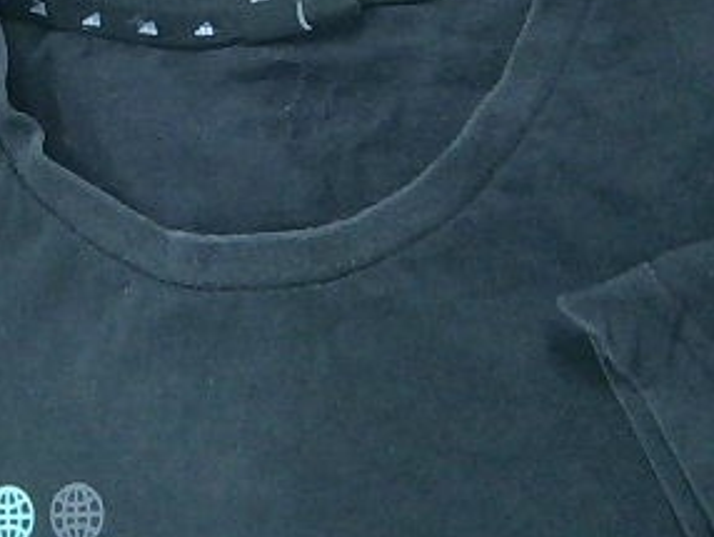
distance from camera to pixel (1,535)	341 mm
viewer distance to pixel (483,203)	322 mm
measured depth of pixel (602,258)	314 mm
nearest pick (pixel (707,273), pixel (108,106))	pixel (707,273)
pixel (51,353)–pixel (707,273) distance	186 mm
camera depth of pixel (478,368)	317 mm
